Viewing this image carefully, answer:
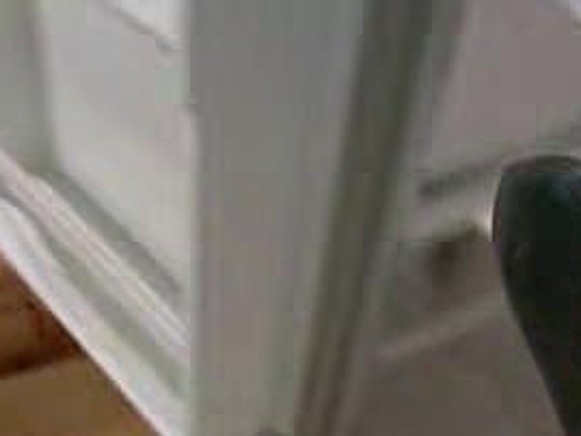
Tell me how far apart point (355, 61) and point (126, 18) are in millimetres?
120

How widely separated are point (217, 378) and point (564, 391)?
45.1 cm

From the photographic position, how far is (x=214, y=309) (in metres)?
0.483

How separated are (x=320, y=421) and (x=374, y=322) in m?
0.111

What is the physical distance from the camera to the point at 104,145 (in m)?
0.646

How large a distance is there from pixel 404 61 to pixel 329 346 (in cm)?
21.2

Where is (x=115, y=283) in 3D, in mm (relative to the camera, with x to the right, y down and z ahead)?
(-127, 48, 626)

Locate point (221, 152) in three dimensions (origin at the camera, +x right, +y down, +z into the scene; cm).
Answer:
(-3.2, -3.0, 40.3)

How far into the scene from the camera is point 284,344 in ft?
1.763

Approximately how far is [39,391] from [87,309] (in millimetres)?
263

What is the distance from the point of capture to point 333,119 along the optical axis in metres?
0.408

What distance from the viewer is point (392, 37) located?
1.249 ft

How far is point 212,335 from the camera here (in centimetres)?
50.0

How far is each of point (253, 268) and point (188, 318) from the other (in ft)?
0.158

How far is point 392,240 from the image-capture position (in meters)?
0.471

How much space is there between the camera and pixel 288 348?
54.1 centimetres

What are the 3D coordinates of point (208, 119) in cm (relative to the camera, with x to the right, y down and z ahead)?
(-3.7, -4.4, 38.6)

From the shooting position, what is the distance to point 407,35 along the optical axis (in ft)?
1.253
